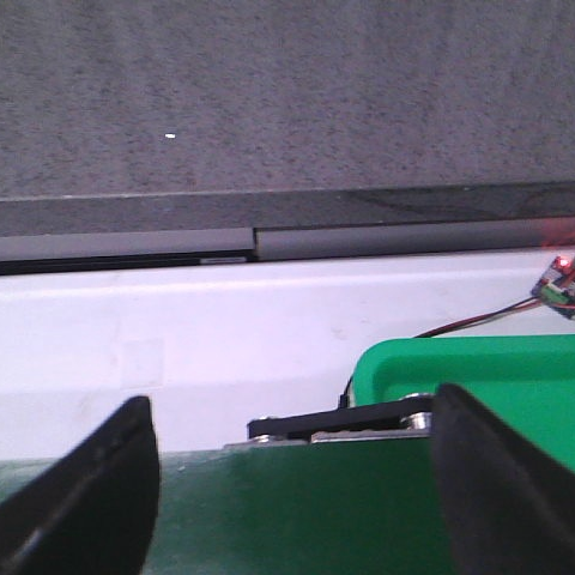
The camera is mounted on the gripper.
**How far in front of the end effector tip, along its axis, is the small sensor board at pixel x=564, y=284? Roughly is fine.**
0.34 m

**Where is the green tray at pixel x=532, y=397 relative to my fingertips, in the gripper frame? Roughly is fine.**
0.17 m right, 0.16 m down and 0.26 m forward

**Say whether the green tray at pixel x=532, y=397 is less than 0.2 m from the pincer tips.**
No

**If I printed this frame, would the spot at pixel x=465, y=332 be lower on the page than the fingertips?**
No

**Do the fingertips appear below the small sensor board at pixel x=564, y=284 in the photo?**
Yes

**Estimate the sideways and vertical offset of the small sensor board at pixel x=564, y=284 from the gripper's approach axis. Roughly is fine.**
0.22 m right and 0.10 m down

